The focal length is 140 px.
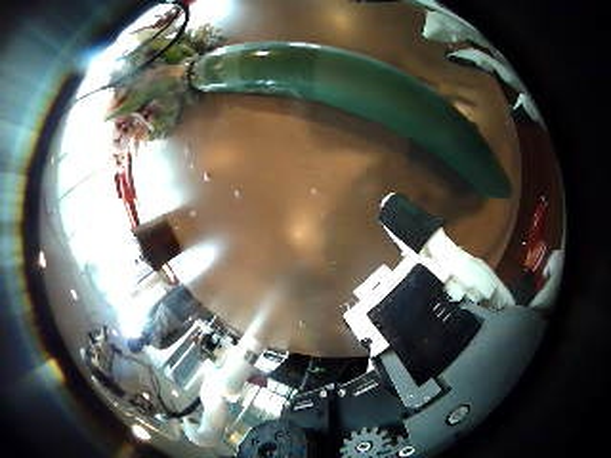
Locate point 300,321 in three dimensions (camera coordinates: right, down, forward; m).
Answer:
(0.000, 0.165, 0.219)

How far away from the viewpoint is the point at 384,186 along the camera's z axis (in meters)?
0.094

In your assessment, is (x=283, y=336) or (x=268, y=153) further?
(x=283, y=336)

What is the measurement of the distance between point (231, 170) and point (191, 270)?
0.335 m

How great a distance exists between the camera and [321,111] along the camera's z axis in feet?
0.284

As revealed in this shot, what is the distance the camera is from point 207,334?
3.410 m

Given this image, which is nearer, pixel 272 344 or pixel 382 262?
pixel 382 262

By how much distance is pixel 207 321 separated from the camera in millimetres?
3547

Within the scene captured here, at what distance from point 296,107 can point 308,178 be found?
57 millimetres

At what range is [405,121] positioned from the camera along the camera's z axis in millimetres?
51

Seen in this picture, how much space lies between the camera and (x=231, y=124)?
114mm

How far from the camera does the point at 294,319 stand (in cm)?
22.2

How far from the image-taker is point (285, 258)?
16.2 cm

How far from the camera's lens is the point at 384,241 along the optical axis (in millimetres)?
111

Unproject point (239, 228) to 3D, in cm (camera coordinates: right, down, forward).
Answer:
(-7.5, 0.3, 16.9)

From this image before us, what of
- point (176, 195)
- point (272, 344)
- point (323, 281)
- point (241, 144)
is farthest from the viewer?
point (272, 344)

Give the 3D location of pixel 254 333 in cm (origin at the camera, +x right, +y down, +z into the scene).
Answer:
(-13.5, 32.0, 35.4)

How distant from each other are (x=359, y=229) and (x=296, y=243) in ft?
0.208

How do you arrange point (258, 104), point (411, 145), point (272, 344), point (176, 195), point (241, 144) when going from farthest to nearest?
point (272, 344) → point (176, 195) → point (241, 144) → point (258, 104) → point (411, 145)

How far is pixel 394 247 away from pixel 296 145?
0.117 metres

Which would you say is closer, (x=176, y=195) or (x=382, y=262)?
(x=382, y=262)

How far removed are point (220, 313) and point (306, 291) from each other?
425mm

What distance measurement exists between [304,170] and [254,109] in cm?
7.2
